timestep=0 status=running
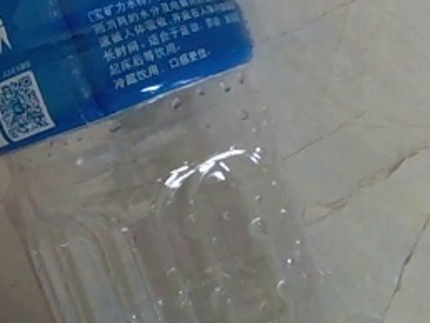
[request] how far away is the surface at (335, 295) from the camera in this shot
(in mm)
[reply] 185 mm
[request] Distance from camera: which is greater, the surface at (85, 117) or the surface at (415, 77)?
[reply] the surface at (415, 77)
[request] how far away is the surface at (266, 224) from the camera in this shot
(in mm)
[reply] 184 mm
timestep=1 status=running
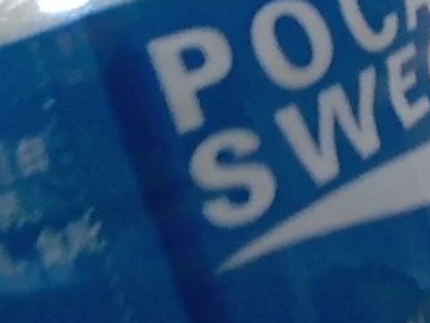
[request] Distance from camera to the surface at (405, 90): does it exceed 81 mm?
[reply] no
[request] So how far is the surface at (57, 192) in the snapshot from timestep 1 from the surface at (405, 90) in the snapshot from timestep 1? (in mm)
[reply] 34 mm
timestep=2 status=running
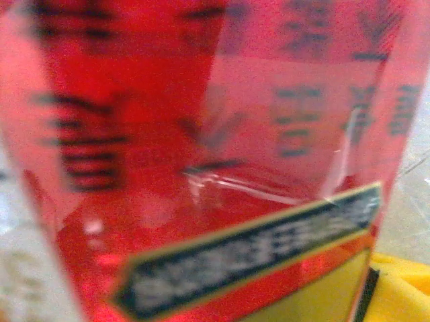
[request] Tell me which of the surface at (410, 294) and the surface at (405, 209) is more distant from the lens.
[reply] the surface at (405, 209)
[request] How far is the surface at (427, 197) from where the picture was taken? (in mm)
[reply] 79 mm
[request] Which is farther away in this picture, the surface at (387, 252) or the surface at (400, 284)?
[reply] the surface at (387, 252)
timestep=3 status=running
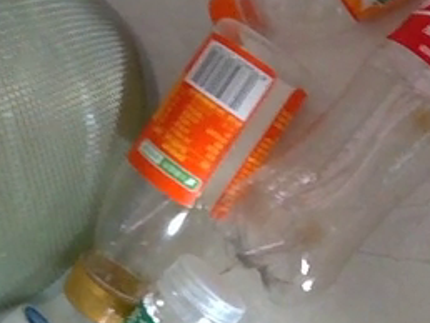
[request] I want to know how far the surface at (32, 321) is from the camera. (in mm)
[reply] 351 mm
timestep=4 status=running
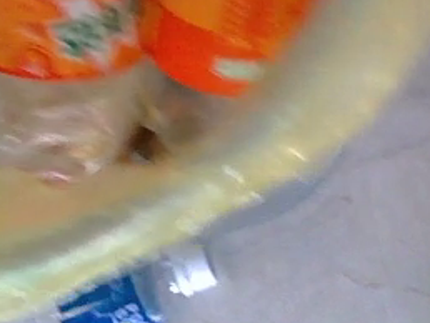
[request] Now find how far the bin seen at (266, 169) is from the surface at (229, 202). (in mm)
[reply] 11 mm
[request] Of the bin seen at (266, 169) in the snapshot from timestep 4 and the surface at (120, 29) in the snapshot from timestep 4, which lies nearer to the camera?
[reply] the bin seen at (266, 169) in the snapshot from timestep 4
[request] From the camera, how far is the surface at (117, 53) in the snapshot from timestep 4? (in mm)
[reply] 197 mm
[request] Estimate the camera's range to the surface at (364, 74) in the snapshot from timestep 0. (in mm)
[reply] 174 mm
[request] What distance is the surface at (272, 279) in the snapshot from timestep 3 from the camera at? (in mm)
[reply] 333 mm
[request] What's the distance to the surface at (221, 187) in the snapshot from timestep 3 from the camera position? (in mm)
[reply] 313 mm
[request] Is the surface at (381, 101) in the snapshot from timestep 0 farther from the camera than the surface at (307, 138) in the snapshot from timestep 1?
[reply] yes
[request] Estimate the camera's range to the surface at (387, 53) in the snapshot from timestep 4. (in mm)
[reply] 148 mm
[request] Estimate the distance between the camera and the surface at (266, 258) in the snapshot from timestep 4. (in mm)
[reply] 426 mm
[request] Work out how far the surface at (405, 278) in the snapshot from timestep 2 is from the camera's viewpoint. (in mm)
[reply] 69 mm
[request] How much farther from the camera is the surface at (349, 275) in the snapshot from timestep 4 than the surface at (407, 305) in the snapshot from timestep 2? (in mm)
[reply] 351 mm
